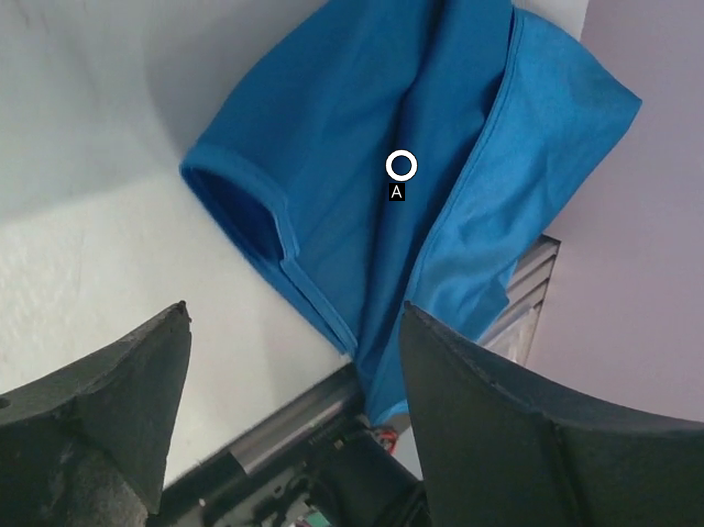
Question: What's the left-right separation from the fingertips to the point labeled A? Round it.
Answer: 6 centimeters right

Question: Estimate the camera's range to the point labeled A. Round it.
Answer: 26 centimeters

